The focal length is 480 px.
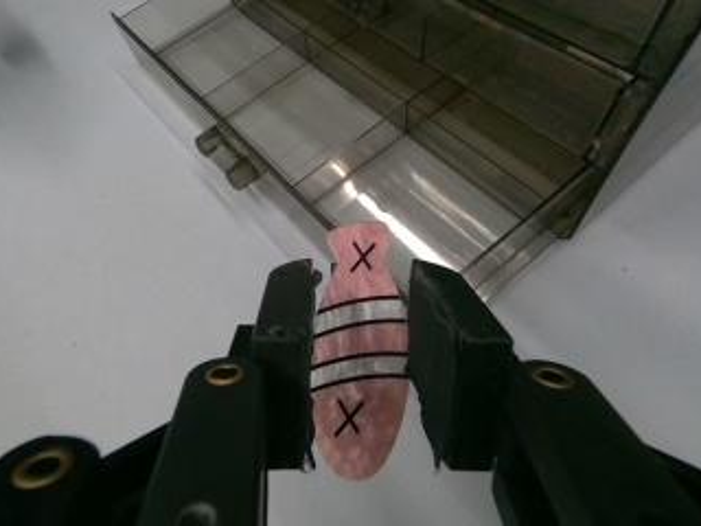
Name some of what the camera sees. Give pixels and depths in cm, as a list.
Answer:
- open drawer [331, 121]: 22.3 cm

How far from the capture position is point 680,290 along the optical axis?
0.174 metres

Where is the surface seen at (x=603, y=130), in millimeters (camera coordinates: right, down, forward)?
(74, -39, 146)

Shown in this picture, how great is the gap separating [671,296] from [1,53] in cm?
37.4

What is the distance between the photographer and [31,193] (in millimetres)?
218

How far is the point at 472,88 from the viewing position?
0.579 ft

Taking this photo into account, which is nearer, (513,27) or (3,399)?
(513,27)

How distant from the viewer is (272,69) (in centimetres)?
24.5

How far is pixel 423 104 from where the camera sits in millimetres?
217

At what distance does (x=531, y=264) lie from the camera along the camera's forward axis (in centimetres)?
18.2

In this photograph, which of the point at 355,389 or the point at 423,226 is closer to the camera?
the point at 355,389

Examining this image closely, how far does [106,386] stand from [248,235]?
0.080 meters

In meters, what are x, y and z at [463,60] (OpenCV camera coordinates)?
(0.039, -0.072, 0.171)

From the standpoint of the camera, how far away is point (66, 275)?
0.194m

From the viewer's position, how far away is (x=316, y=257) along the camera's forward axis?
18.9 centimetres

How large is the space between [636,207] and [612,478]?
167 mm

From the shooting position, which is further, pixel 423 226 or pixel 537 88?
pixel 423 226

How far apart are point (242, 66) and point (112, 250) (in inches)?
4.73
